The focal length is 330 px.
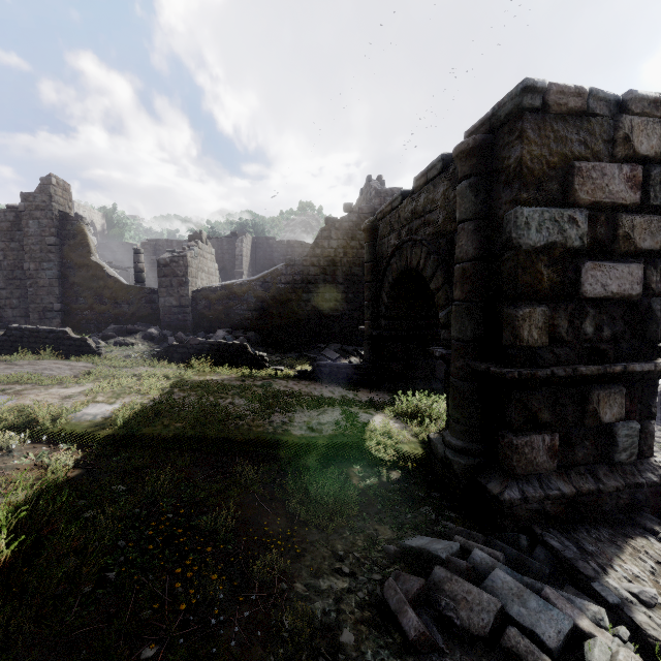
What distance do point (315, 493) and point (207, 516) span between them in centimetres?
142

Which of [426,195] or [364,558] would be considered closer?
[364,558]

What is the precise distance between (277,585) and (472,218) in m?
5.43

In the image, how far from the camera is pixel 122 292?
1487cm

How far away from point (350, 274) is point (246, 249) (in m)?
18.6

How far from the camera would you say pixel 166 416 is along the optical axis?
240 inches

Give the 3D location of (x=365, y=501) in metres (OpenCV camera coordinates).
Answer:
(0.51, 2.51, 4.84)

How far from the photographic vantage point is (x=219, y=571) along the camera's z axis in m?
3.37

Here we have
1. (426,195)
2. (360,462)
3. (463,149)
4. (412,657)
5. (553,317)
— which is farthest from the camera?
(426,195)

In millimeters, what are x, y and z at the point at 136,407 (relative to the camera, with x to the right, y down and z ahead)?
(-3692, 1467, 6301)

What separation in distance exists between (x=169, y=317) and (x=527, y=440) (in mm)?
14448

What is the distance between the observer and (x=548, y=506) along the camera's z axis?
15.4 ft

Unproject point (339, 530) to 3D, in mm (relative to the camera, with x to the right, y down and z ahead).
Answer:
(116, 2638, 4363)

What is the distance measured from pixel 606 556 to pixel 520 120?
225 inches

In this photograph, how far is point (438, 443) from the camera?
19.0 feet

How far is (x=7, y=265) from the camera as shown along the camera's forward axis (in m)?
14.6

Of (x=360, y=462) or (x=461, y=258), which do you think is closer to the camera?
(x=461, y=258)

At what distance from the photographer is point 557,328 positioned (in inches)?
185

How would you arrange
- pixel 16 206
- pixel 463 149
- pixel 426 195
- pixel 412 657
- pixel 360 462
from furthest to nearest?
pixel 16 206, pixel 426 195, pixel 360 462, pixel 463 149, pixel 412 657

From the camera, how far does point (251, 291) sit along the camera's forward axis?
15328 millimetres

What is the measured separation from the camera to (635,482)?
4895mm

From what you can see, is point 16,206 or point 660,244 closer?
point 660,244

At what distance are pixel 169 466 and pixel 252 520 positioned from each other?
5.60 ft
